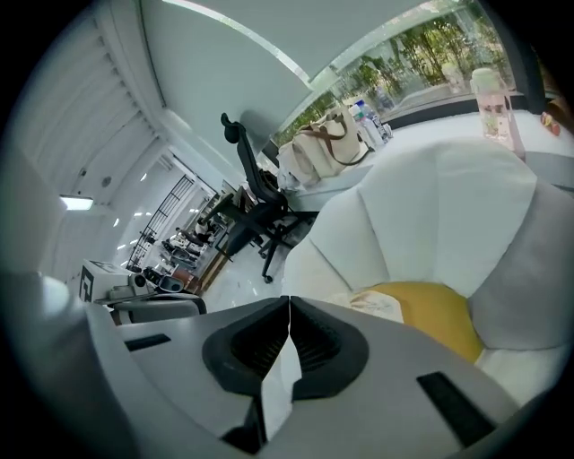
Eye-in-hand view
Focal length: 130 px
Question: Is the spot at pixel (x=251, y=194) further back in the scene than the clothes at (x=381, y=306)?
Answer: Yes

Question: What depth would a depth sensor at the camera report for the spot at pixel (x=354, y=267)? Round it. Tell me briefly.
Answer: 41 centimetres from the camera.

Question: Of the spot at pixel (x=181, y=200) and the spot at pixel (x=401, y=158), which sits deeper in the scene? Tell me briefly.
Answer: The spot at pixel (x=181, y=200).

